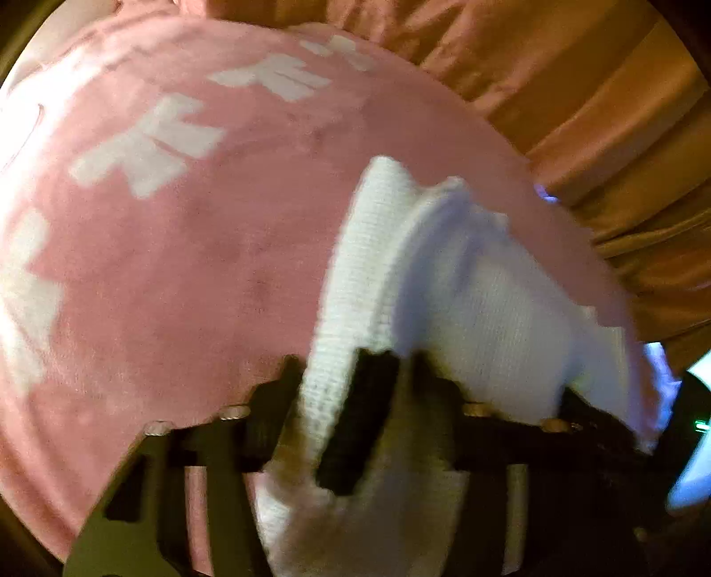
What is the depth value of pixel (x=442, y=163)? Round it.
=> about 25 cm
Check whether the distance from the camera to pixel (x=207, y=100) exceeds 9.9 cm.
=> yes
Tell me the distance from the viewpoint to pixel (x=162, y=204). Round it.
=> about 11 cm
Estimate the distance between the camera and pixel (x=348, y=384). Round it.
=> about 10 cm
Based on this photo, what's the distance between pixel (x=325, y=374) and pixel (x=442, y=163)? Round it.
=> about 25 cm
Tell me the distance between pixel (x=418, y=444) and pixel (x=162, y=204). Round it.
=> about 18 cm
Determine whether pixel (x=382, y=470) is positioned at a distance of less than 5 cm from the camera.
=> no
Is the gap between the camera and pixel (x=418, y=444) smaller than 27 cm?
=> yes
